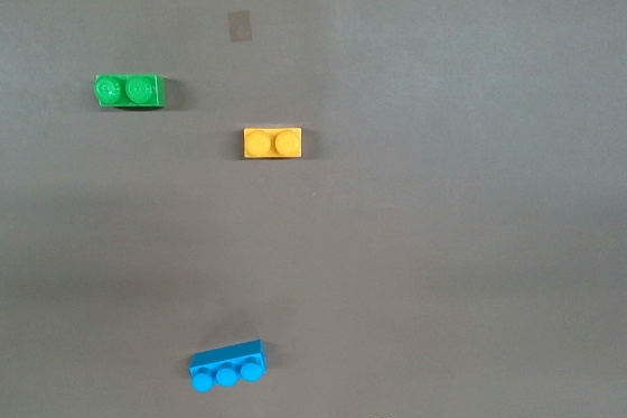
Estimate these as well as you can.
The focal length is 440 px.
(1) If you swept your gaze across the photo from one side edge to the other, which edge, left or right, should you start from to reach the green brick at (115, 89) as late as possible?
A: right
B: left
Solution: A
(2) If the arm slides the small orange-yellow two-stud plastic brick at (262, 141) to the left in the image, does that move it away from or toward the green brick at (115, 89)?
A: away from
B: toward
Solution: B
